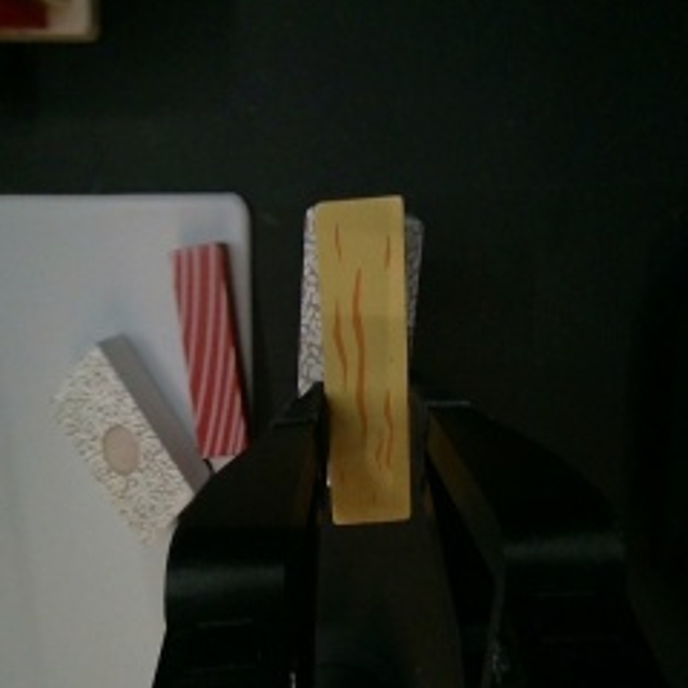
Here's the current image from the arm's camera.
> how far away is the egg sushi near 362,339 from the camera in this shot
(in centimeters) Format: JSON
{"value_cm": 12.8}
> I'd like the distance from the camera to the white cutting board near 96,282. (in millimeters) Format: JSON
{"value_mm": 231}
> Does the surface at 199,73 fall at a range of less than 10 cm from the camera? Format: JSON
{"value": false}
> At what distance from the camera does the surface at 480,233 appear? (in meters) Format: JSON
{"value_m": 0.217}
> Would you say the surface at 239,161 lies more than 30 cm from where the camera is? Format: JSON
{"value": false}
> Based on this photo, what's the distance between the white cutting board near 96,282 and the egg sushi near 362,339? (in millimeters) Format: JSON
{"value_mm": 170}
